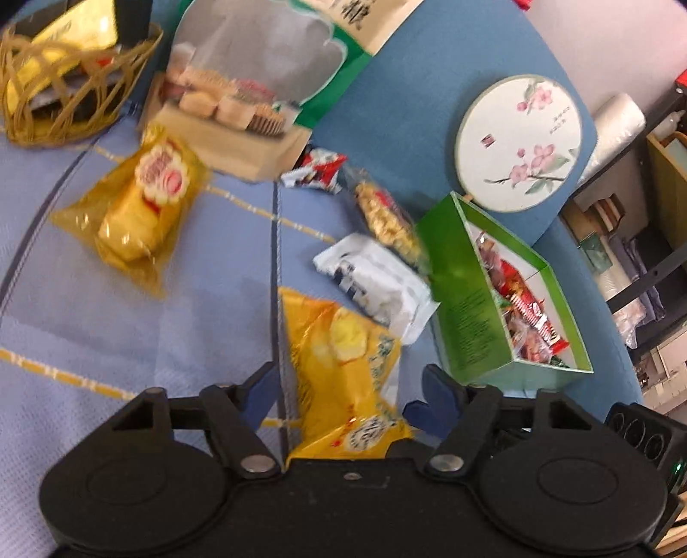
Tell me how far it is between the red-white candy at pixel column 318, row 172 and the round fan at pixel column 520, row 142.
25.3 cm

How far away from the viewer does the white packet at pixel column 374, row 275 sit?
23.0 cm

Is the yellow snack packet at pixel column 344, row 369 nearer to the point the photo was taken from than the round fan at pixel column 520, row 142? Answer yes or no.
Yes

